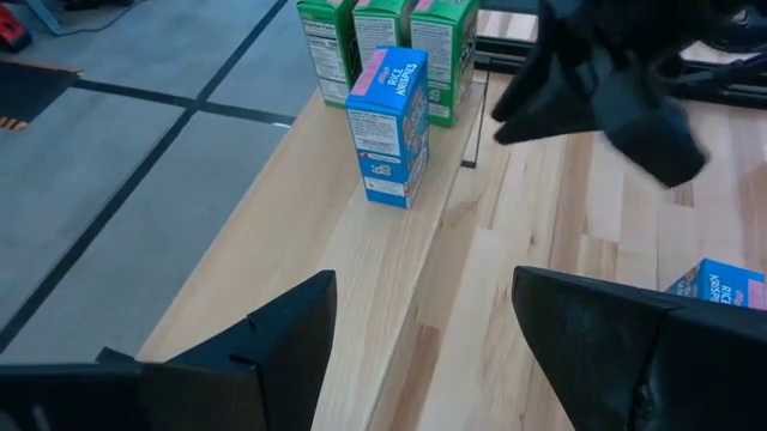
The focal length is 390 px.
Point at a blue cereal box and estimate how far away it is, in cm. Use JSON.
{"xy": [387, 102], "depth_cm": 27.3}
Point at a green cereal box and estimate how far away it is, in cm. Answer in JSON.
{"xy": [444, 18], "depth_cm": 32.1}
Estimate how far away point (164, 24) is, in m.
2.521
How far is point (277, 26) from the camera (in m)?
2.386
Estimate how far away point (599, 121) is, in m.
0.172
